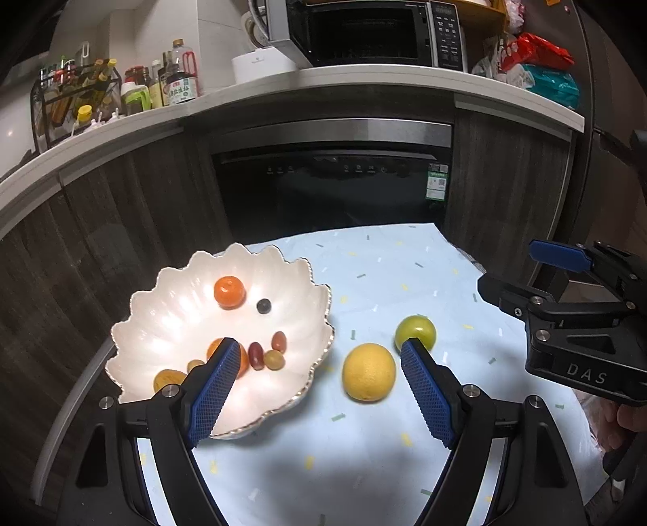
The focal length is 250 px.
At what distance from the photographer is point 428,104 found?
0.370 m

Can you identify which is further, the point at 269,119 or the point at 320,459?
the point at 269,119

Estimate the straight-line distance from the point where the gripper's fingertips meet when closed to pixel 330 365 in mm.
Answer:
156

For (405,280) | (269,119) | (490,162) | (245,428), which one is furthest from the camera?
(269,119)

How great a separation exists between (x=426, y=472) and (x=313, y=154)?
0.579 meters

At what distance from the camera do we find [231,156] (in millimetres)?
557

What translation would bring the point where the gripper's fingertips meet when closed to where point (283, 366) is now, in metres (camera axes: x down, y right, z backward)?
(0.068, -0.041, -0.135)

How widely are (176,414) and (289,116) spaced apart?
560 millimetres

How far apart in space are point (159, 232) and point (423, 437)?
62.8 centimetres

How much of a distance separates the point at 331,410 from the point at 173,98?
81.6 cm

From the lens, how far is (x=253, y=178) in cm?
58.2

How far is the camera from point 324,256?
432 mm

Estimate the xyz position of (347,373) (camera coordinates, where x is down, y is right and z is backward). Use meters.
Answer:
(0.092, 0.026, -0.220)

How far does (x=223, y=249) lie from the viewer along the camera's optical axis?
2.463 ft

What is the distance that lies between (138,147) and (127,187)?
0.094 metres

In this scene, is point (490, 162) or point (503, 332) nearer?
point (503, 332)

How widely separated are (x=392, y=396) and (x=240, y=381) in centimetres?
16.7

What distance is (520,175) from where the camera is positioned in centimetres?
38.2

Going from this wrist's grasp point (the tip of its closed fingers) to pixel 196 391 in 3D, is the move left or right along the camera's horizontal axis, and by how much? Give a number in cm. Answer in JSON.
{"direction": "left", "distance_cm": 4.4}

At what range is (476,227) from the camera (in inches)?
19.58

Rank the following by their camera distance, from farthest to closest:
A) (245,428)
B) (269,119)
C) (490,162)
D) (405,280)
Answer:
(269,119) > (490,162) > (405,280) > (245,428)

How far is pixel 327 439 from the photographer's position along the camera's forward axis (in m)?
0.203

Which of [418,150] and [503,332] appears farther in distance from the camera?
[418,150]

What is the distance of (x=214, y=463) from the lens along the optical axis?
17.8 cm

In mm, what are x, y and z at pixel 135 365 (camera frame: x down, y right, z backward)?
(110, -227, -228)

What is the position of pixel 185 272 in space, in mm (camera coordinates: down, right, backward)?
(-4, -205, -338)

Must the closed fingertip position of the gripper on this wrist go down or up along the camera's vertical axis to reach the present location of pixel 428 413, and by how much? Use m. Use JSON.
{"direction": "down", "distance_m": 0.018}
